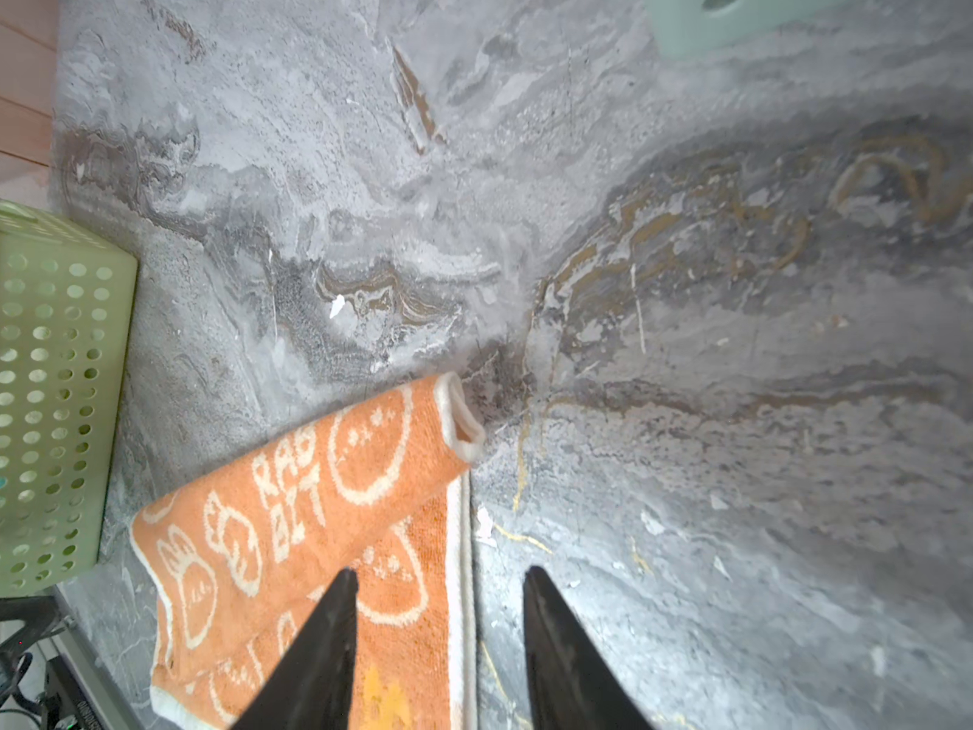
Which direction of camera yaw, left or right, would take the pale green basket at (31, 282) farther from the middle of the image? Right
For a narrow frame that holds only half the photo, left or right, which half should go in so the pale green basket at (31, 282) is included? Left
